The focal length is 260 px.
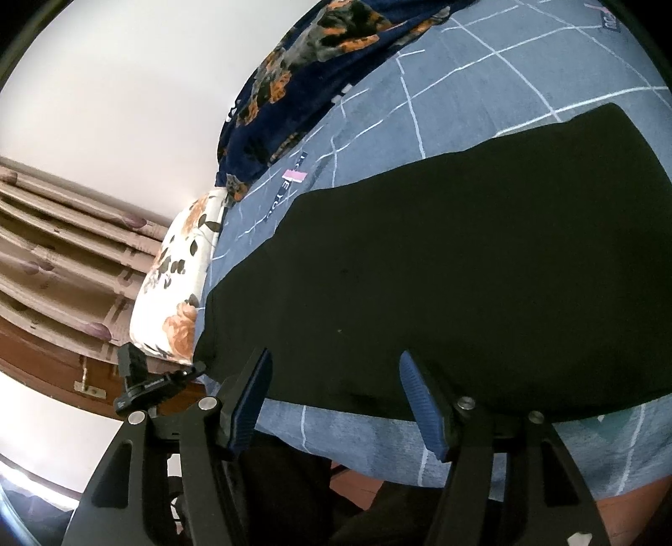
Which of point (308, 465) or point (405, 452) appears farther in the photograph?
point (308, 465)

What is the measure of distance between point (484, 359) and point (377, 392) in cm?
7.3

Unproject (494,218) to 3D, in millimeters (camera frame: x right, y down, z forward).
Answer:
(92, -39, 125)

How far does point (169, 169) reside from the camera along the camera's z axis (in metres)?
0.760

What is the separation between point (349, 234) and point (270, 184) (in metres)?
0.364

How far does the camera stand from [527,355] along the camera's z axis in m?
0.094

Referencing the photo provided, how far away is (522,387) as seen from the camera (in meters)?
0.091

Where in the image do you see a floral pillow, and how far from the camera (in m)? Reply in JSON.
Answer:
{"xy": [177, 294], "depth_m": 0.701}

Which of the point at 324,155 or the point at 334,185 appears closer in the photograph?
the point at 334,185

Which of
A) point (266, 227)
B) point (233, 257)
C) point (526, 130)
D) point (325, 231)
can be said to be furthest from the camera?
point (233, 257)

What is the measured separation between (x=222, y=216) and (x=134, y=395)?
2.072ft

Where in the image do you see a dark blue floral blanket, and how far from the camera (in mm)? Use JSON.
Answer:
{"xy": [294, 97], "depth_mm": 376}

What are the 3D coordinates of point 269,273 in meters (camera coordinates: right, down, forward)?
(-0.079, -0.015, 0.308)

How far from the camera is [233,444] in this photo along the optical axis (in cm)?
6.1

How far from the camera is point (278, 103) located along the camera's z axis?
0.395 metres

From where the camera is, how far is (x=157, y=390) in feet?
1.026

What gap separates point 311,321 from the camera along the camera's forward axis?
0.731ft

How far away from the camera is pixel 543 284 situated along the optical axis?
0.315ft

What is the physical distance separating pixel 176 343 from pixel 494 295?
31.41 inches
